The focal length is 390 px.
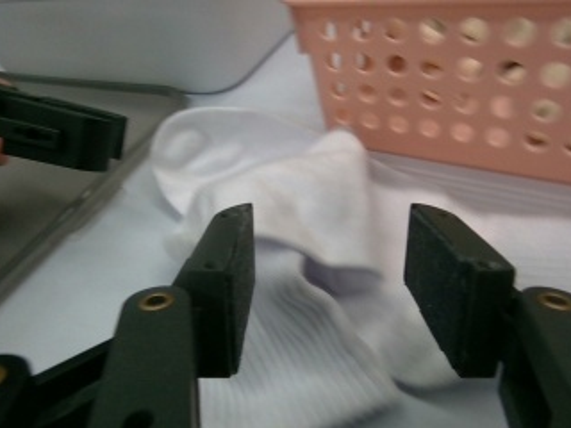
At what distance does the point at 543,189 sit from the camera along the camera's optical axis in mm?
170

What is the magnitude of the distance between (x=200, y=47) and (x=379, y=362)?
232mm

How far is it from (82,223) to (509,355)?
0.220m

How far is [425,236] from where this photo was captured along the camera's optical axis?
0.288 ft

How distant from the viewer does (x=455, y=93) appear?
6.36 inches

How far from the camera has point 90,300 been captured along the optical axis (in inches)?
7.23

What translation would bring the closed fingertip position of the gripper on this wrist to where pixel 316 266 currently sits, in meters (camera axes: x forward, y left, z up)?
(0.021, 0.002, -0.010)

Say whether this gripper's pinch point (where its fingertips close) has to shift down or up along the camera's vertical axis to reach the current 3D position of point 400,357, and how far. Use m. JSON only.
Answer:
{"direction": "down", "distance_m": 0.042}

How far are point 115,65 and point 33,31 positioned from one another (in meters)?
0.080

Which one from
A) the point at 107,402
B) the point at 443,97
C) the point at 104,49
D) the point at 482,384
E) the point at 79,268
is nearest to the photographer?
the point at 107,402

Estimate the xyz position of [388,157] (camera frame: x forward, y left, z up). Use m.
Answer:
(0.206, -0.055, 0.030)

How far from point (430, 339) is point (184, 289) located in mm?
98

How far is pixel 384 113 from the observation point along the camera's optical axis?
18.8 centimetres

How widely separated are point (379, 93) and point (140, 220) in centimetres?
14.2

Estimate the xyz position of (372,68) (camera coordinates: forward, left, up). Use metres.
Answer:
(0.174, -0.039, 0.066)

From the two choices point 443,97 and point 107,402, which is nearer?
point 107,402

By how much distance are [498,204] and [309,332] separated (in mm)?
103

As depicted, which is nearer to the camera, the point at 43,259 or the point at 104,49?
the point at 43,259

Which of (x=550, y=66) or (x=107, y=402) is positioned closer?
(x=107, y=402)

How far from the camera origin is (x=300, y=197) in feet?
0.461

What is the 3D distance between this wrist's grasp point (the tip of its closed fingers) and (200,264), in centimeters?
4.8

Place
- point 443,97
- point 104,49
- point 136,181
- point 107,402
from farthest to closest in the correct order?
point 104,49
point 136,181
point 443,97
point 107,402

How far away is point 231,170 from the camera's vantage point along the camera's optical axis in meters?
0.213

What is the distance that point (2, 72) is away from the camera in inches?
15.98

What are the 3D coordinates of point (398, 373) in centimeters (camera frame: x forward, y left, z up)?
(13.0, -3.9, -5.5)

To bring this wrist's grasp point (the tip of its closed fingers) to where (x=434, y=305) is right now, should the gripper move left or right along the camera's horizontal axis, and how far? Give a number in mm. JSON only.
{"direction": "right", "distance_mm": 19}

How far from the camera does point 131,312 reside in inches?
2.60
